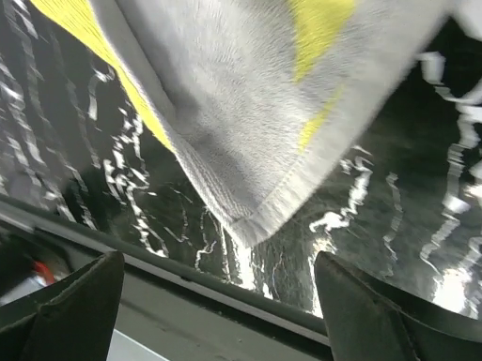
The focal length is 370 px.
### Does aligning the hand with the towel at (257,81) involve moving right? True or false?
true

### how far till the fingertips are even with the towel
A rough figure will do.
0.08 m

